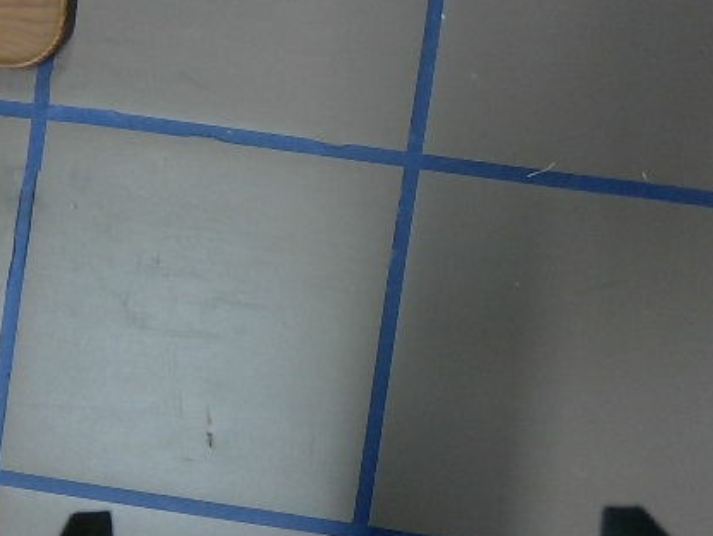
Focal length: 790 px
How far does point (x=227, y=16) lie from the point of view of this shot? Roughly is fine.
50 cm

For this image, determine the depth of point (x=188, y=81). Roughly is fine.
50 cm

Give the depth of point (x=621, y=81) relative to the camera. Roughly is fine.
51 cm

Is point (x=86, y=263) in excess of 21 cm from the lens? True or false?
True

Tell me if point (x=79, y=153) is nearer to the camera than 21 cm. True or false?
False

From where this photo was taken, how far away is point (x=117, y=71)? Roughly is fine.
50 cm

what is distance of point (x=483, y=294) to the camera
Roughly is fine.
51 cm

